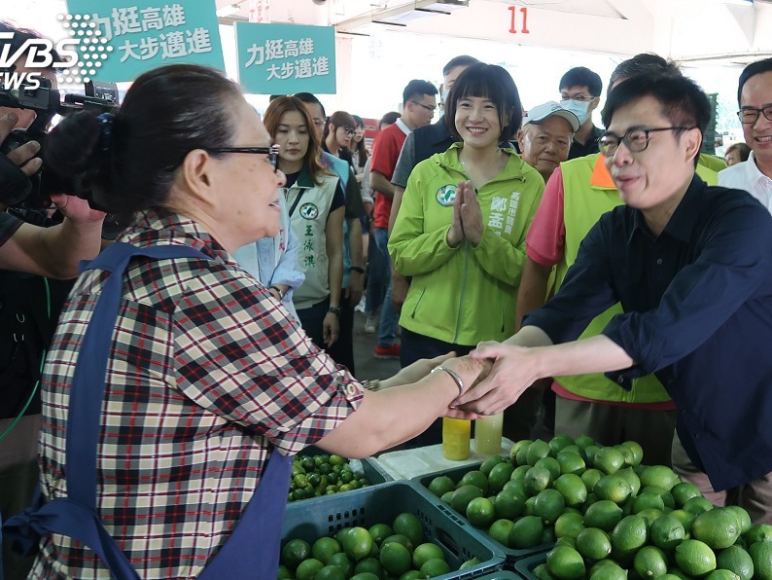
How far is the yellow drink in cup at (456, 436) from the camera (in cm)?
197.0
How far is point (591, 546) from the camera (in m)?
1.29
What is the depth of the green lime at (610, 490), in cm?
143.8
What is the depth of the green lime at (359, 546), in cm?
151.5
